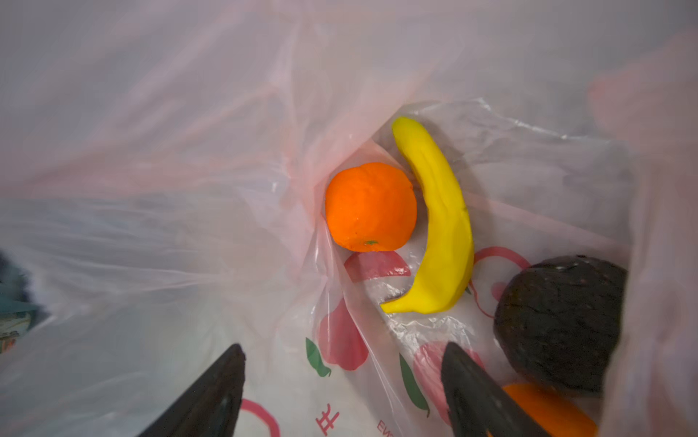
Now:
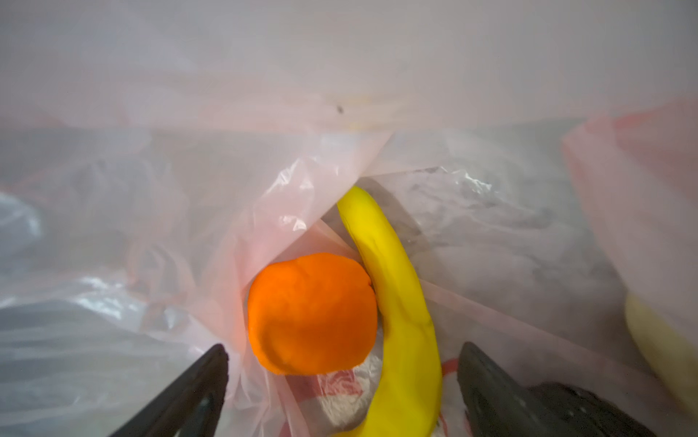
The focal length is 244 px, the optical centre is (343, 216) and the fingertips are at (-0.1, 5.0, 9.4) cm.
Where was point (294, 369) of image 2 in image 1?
[358, 231]
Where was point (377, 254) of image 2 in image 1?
[424, 163]
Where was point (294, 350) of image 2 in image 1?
[359, 216]
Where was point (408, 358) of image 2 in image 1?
[446, 234]
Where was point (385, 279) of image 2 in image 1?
[430, 181]
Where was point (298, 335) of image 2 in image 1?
[364, 207]
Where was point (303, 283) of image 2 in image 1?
[364, 176]
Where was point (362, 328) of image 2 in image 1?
[406, 204]
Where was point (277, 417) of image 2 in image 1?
[337, 289]
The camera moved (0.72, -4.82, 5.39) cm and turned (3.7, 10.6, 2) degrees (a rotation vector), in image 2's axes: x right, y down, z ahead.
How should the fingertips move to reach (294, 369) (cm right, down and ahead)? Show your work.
In image 1: (358, 231)
Lens distortion: small
Without the rotation = (358, 231) rotated by (-3.7, -10.6, -2) degrees = (313, 247)
Disparity in y = 247 - 369 = -122 px
Pixels from centre = 247 - 216 = 31 px
Depth = (focal length * move down - pixels from centre * move ahead) / disparity = (244 * (-4.82) - 31 * 5.39) / (-122) = (-1176.08 - 167.09) / (-122) = -1343.17 / (-122) = 11.0 cm
Right of the camera: about -2.2 cm
Down from the camera: about 6.4 cm
From the fingertips = (right, down, depth) - fingertips = (-2.2, 6.4, 11.0) - (-0.1, 5.0, 9.4) = (-2.1, 1.4, 1.6) cm
Is that point where the fingertips would close? no
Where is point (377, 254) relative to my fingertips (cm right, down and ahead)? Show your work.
In image 1: (424, 163)
Lens distortion: small, but non-square pixels can throw off triangulation
Depth: about 14.5 cm
Right of the camera: about 2.0 cm
Down from the camera: about 2.1 cm
From the fingertips = (right, down, depth) - fingertips = (2.0, 2.1, 14.5) - (-0.1, 5.0, 9.4) = (2.1, -2.9, 5.1) cm
Is that point where the fingertips would close? no
